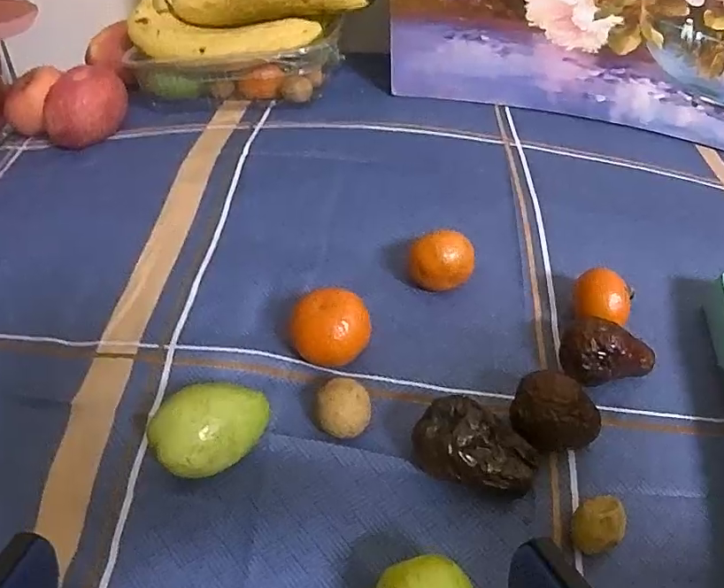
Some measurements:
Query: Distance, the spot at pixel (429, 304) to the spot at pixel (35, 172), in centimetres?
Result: Around 34.4 centimetres.
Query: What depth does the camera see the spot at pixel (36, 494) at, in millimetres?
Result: Around 207 millimetres.
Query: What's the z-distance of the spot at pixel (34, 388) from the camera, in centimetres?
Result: Around 24.7 centimetres.
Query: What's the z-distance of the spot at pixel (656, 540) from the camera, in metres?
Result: Around 0.201 metres.
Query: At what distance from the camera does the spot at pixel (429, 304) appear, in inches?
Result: Around 11.3 inches.
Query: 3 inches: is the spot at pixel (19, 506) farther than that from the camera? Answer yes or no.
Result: Yes.
